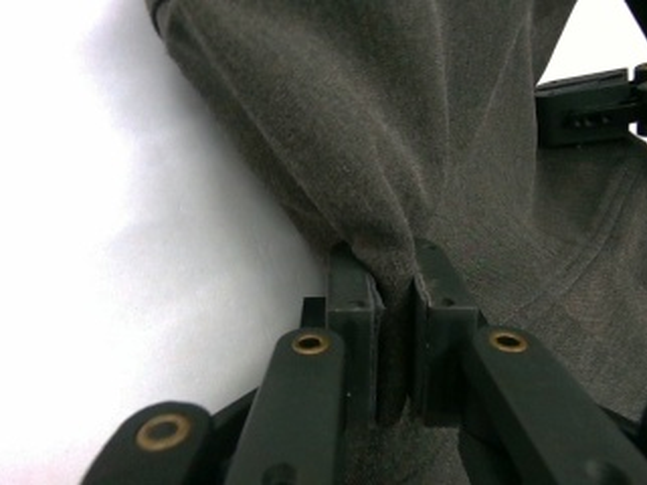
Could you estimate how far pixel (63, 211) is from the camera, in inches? 5.0 in
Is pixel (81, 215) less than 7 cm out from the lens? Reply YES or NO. NO
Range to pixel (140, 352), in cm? 12.5 cm
